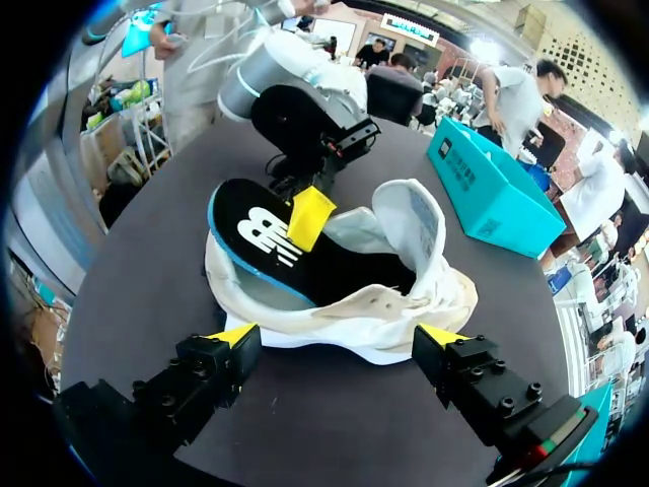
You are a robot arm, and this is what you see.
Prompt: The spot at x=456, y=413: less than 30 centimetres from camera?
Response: Yes.

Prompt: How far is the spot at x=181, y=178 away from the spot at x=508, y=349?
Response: Approximately 64.1 centimetres.

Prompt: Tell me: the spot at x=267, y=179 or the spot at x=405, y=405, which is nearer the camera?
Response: The spot at x=405, y=405.

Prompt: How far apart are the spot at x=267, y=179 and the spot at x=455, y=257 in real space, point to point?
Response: Approximately 34.9 centimetres.

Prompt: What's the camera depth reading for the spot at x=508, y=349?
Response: Approximately 23.2 centimetres.

